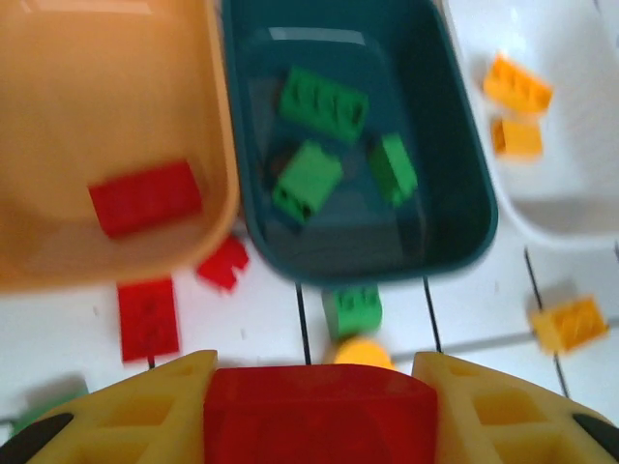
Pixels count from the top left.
Now determine: the orange tray at 98,78 or the red brick at 319,417, which is farther from the camera? the orange tray
Along the viewing direction, how far away is the surface at 462,372? about 80 mm
Measured from the camera, is the surface at 173,134 farther than the surface at 609,168? Answer yes or no. no
